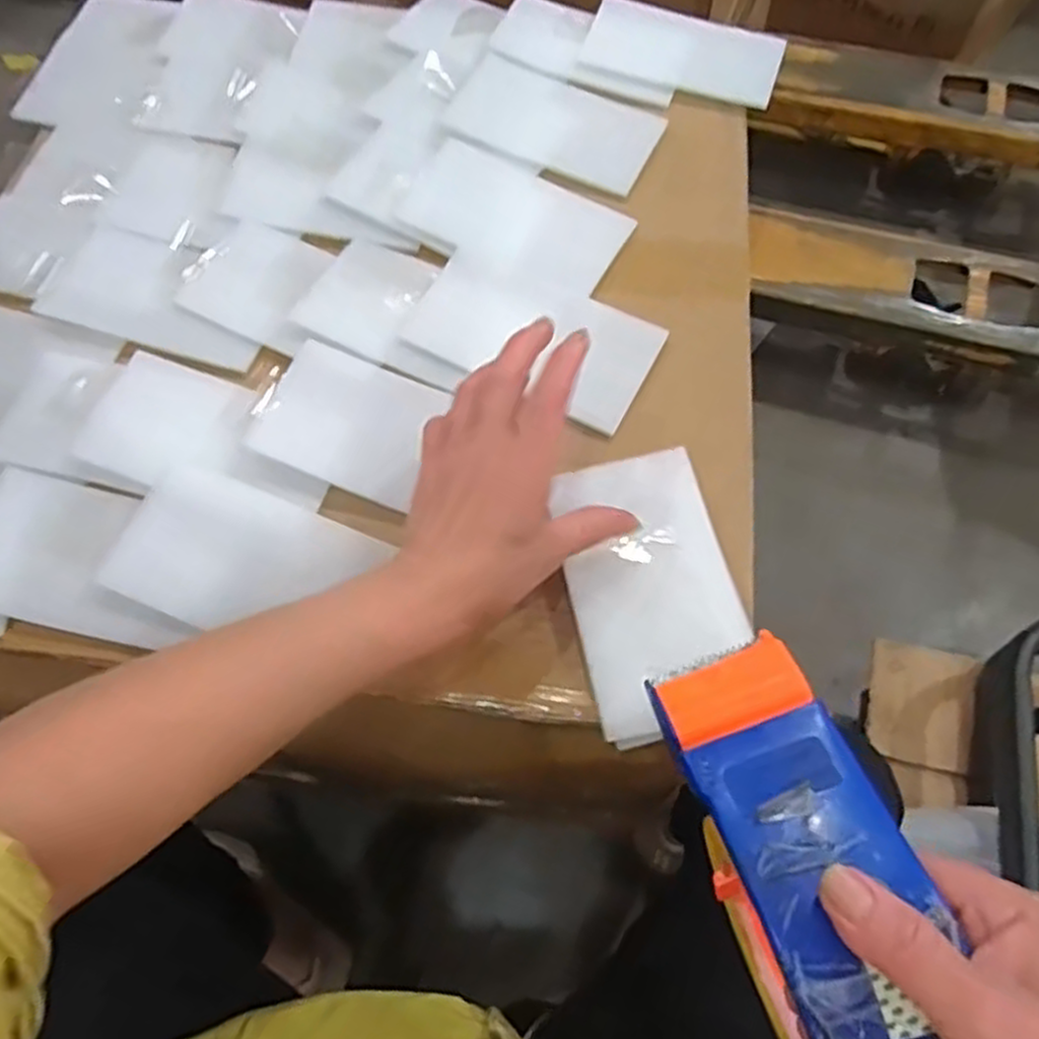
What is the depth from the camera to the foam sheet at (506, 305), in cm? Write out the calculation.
Edges: (429, 287), (642, 386)
Actual span across the view ≈ 14.3 cm
Span in the image = sqrt((642 - 429)^2 + (386 - 287)^2) = 235 px
Focal length ≈ 780 px
Depth = focal length * actual span / span in the image = 780 * 14.3 / 235 = 47.5 cm
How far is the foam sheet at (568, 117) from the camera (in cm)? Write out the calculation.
Edges: (458, 91), (648, 160)
Actual span across the view ≈ 14.2 cm
Span in the image = sqrt((648 - 458)^2 + (160 - 91)^2) = 202 px
Depth = focal length * actual span / span in the image = 780 * 14.2 / 202 = 54.8 cm
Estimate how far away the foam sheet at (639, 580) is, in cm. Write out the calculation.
Edges: (586, 467), (655, 743)
Actual span across the view ≈ 14.2 cm
Span in the image = sqrt((655 - 586)^2 + (743 - 467)^2) = 284 px
Depth = focal length * actual span / span in the image = 780 * 14.2 / 284 = 39.0 cm
